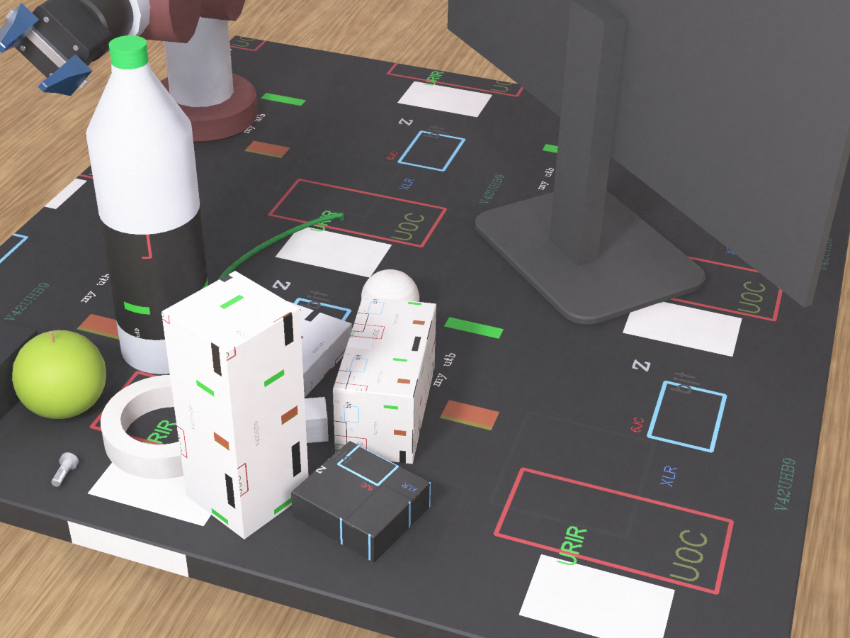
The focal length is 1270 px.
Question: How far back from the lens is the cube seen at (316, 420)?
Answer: 1.093 m.

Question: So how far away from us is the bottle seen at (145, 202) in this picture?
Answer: 1.068 m.

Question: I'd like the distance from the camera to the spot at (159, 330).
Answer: 1.149 m.

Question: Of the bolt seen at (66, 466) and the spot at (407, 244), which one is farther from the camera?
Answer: The spot at (407, 244).

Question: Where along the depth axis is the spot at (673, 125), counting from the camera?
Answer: 1.147 m.

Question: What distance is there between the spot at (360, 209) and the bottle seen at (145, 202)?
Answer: 0.384 m.

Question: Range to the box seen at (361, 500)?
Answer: 1.012 m.

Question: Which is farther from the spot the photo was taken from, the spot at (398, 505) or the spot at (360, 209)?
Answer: The spot at (360, 209).

